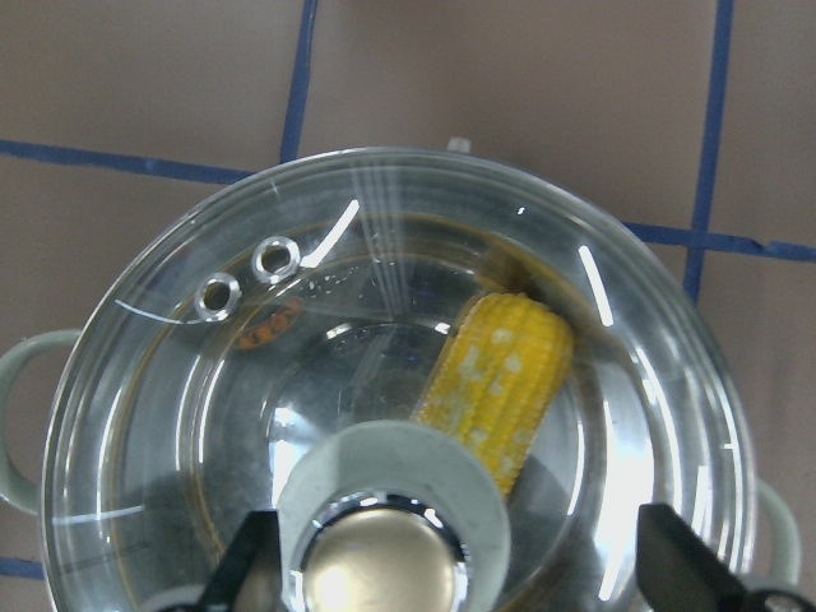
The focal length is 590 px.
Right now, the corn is 9 centimetres from the gripper tips.
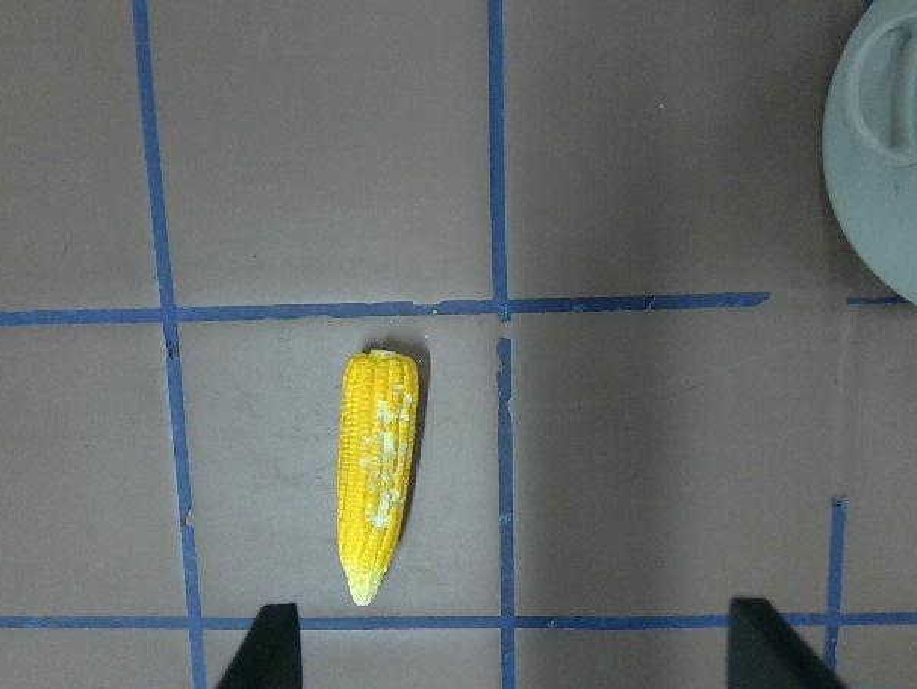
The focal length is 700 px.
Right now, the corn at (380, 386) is 31 centimetres from the gripper tips.
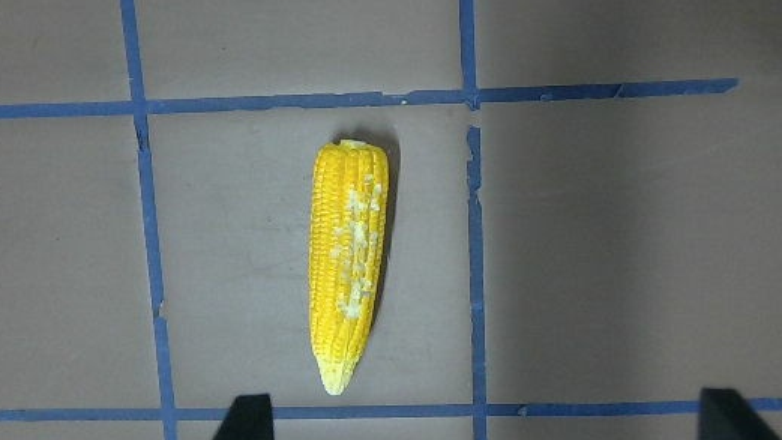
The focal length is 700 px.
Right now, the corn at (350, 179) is 30 centimetres from the gripper tips.
